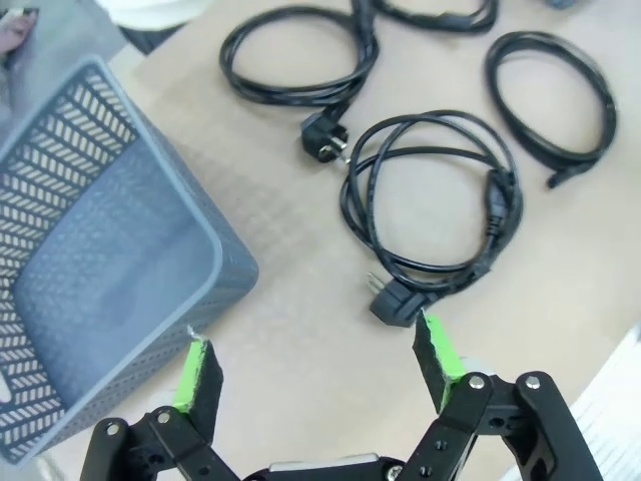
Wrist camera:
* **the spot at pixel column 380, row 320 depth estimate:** 303 mm
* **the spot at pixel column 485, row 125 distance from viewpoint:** 298 mm
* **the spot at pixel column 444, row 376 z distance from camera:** 104 mm
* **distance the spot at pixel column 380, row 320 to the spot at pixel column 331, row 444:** 122 mm
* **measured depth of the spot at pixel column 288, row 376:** 303 mm
